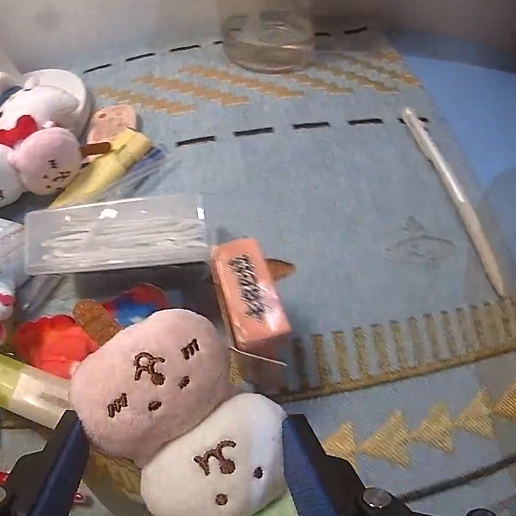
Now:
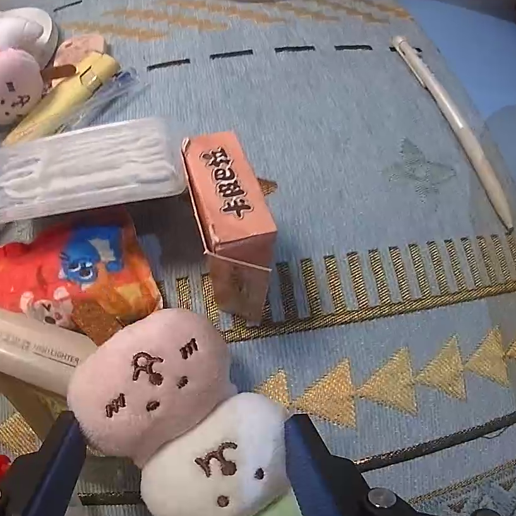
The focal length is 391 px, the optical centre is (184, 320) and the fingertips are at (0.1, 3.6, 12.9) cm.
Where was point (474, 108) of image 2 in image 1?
[475, 178]
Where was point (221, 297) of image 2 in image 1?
[243, 369]
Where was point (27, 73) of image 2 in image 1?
[68, 152]
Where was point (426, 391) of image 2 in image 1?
[417, 446]
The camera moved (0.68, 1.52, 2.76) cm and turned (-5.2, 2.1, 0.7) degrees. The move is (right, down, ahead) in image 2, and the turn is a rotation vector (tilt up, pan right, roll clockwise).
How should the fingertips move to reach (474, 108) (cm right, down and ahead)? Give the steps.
Same point in image 1: (475, 178)
Lens distortion: too large to triangulate
Depth by eye ~ 16.3 cm
Right of the camera ~ 17.9 cm
Down from the camera ~ -13.1 cm
Offset = (right, down, depth) - fingertips = (17.9, -13.1, 16.3) - (0.1, 3.6, 12.9) = (17.8, -16.7, 3.4) cm
Between the fingers? no
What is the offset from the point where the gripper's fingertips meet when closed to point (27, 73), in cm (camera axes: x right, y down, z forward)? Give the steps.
Same point in image 1: (68, 152)
Lens distortion: too large to triangulate
Depth by eye ~ 16.0 cm
Right of the camera ~ -8.1 cm
Down from the camera ~ -12.7 cm
Offset = (right, down, depth) - fingertips = (-8.1, -12.7, 16.0) - (0.1, 3.6, 12.9) = (-8.2, -16.3, 3.1) cm
Between the fingers? no
